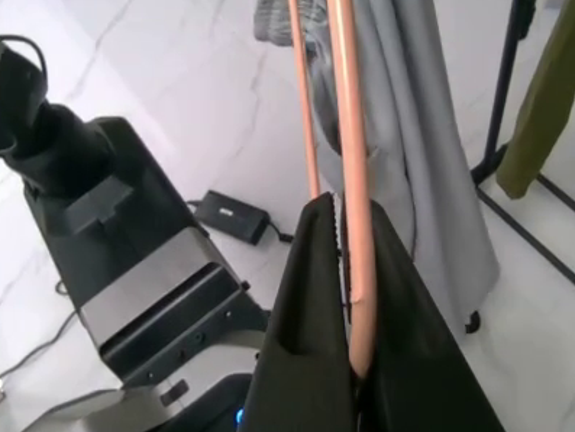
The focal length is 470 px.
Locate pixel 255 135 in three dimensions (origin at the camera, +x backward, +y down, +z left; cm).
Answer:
(-143.3, -24.6, 9.6)

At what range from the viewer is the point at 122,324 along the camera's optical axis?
17.86 inches

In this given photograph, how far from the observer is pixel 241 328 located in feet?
1.508

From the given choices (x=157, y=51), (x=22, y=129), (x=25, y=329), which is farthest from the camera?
(x=157, y=51)

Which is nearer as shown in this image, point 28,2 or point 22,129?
point 22,129

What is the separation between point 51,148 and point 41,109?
0.039m

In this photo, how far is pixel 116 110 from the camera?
5.264ft

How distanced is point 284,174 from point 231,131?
247 mm

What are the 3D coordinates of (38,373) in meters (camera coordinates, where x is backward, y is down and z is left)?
(-1.242, 0.415, 0.658)

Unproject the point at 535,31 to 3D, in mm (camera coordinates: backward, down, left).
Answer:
(-1384, -556, -744)

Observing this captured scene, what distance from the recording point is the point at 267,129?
4.708 feet

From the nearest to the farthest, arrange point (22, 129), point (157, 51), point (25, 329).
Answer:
point (22, 129) → point (25, 329) → point (157, 51)

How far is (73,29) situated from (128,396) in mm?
1809

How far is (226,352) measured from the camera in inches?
17.42

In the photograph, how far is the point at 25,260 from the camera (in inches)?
55.72

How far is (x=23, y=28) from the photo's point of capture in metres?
1.925

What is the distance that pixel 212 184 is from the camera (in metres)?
1.385

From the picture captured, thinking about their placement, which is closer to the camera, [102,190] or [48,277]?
[102,190]

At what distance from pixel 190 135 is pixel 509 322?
1046mm

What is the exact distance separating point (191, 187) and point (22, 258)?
55.8 cm

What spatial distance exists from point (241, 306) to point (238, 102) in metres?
1.145

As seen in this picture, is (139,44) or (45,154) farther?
(139,44)

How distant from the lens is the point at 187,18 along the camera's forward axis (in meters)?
1.743
